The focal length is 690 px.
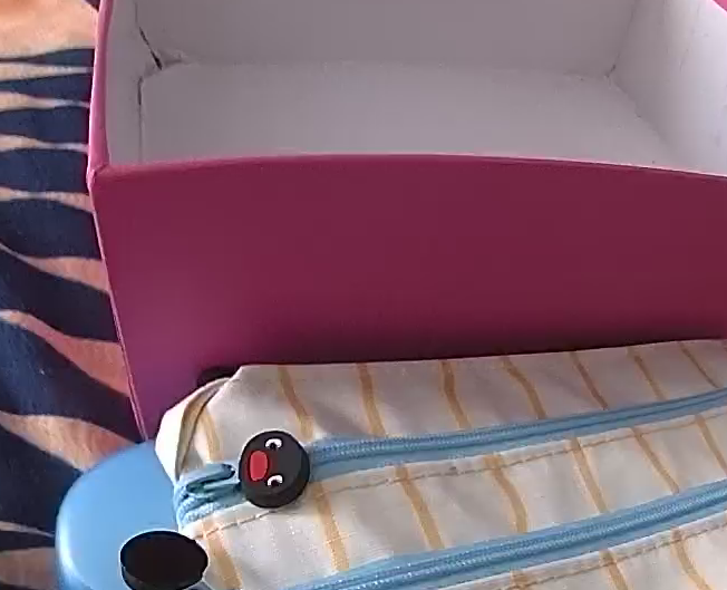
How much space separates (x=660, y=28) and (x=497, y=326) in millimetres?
266

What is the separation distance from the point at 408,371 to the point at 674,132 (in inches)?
10.44

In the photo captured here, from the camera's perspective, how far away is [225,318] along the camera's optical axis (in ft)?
0.550

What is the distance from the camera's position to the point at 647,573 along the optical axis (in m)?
0.142

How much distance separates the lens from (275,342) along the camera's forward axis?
0.584ft

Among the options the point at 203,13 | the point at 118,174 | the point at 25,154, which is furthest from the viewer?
the point at 203,13

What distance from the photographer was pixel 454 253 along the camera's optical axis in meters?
0.168

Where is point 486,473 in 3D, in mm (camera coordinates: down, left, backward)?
(42, -30, -158)

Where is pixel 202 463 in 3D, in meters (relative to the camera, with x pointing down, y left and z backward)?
(0.038, 0.037, -0.152)

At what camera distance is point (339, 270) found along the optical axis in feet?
0.540

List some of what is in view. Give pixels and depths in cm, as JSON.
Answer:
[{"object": "box", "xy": [491, 258], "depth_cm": 17.2}]

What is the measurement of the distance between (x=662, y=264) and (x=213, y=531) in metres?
0.143

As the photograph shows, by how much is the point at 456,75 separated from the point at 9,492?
31.3cm

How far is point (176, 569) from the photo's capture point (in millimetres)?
127

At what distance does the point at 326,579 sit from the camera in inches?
5.20

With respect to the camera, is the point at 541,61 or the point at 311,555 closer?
the point at 311,555

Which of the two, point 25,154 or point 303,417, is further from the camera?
point 25,154

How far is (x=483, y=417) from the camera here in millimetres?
171
